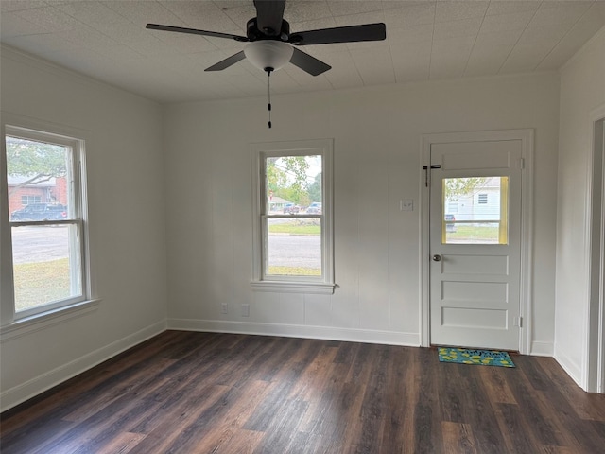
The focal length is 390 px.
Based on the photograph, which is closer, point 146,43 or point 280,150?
point 146,43

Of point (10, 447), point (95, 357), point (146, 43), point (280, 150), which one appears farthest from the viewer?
point (280, 150)

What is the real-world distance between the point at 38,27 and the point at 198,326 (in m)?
3.19

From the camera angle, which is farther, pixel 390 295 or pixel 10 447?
pixel 390 295

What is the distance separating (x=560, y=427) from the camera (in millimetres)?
2488

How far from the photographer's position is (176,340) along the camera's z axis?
4.22 meters

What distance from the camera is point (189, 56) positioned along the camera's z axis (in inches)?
121

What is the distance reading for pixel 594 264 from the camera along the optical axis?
2881 millimetres

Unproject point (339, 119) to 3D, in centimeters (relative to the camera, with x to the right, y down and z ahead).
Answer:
(38, -110, 404)

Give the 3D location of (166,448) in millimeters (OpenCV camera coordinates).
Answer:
(-794, 1298, 2305)

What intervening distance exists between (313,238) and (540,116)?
95.2 inches

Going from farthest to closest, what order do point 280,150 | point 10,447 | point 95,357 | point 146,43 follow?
point 280,150, point 95,357, point 146,43, point 10,447

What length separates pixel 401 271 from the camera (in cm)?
395

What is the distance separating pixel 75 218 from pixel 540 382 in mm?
4096

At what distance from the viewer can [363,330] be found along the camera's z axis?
13.4 feet

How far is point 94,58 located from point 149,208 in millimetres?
1681

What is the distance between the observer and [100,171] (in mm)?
3646

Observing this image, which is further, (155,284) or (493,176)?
(155,284)

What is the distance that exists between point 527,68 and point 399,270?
2137 mm

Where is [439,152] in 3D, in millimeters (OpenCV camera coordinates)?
(1316, -715, 3793)

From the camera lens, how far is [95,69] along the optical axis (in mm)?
3316

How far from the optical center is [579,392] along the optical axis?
293 cm

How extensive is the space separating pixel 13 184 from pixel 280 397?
2.51m
